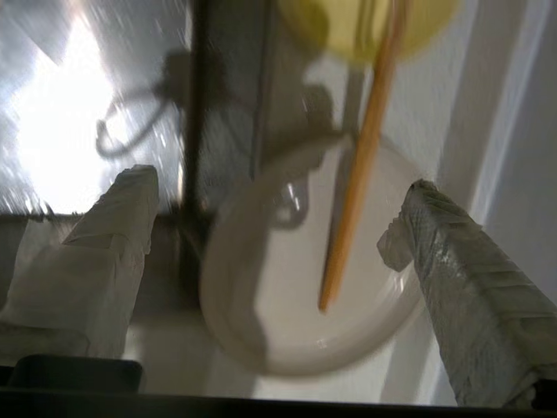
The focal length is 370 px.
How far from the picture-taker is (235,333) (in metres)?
0.28

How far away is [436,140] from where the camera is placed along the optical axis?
31.5 centimetres

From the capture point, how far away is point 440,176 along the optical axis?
0.32m

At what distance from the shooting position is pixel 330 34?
248 mm

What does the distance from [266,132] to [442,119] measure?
0.15 m

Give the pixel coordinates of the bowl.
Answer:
(366, 24)

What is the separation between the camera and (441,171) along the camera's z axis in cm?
32.0

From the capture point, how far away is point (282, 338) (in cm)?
30.8

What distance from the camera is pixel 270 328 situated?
0.991 ft

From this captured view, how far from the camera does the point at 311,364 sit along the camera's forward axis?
0.32m

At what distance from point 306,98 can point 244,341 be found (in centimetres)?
18.8

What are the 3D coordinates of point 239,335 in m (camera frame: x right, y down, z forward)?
(-0.030, 0.097, 0.287)

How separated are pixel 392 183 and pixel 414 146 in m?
0.04

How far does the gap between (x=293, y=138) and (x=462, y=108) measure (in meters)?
0.15

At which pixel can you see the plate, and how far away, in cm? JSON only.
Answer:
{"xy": [279, 302], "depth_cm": 30.1}

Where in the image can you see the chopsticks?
(361, 173)

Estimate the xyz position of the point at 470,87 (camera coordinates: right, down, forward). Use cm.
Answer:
(15.1, -9.6, 30.8)
